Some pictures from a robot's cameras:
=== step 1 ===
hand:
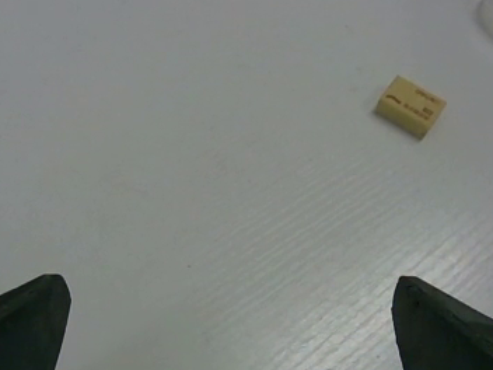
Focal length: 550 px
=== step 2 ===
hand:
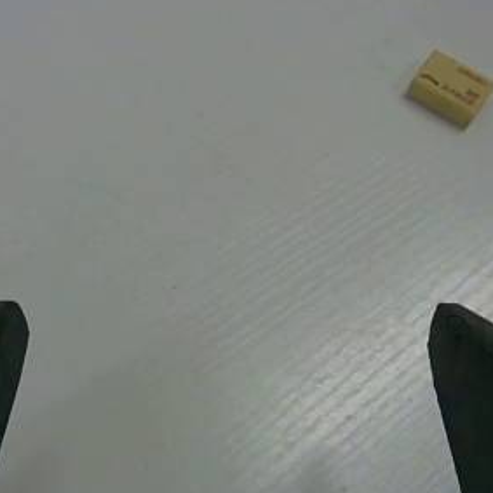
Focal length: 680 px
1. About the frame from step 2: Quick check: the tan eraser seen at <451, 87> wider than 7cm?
No.
